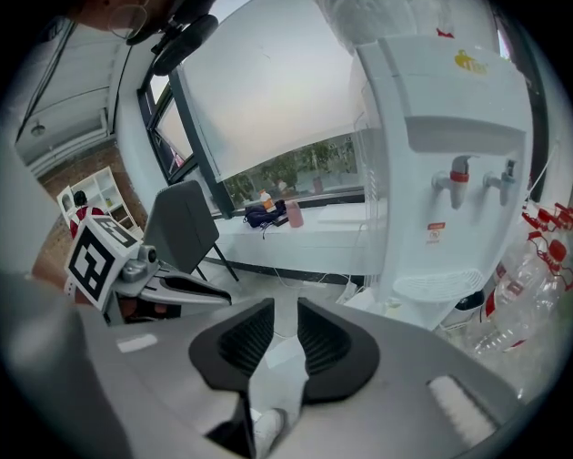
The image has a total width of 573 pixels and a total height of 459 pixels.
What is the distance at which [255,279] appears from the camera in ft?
3.324

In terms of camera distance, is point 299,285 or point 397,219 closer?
point 397,219

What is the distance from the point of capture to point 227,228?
104.3cm

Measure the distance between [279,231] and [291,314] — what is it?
469mm

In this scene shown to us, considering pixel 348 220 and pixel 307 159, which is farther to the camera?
pixel 307 159

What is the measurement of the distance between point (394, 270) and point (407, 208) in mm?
120

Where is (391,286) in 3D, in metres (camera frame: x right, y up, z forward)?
(0.208, -0.111, 0.219)

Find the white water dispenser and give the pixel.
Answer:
(449,134)

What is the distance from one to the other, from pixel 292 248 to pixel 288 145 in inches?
24.52

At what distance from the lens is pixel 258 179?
104.0 centimetres

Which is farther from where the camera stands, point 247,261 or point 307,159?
point 247,261

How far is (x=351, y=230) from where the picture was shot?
1.756ft

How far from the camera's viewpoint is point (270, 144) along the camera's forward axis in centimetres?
80.8

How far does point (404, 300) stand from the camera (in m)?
0.213

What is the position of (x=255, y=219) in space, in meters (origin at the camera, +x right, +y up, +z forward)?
(-0.200, 0.067, 0.856)

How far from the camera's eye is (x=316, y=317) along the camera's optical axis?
0.079m

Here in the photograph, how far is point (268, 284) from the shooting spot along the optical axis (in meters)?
0.925

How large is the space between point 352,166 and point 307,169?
0.921ft
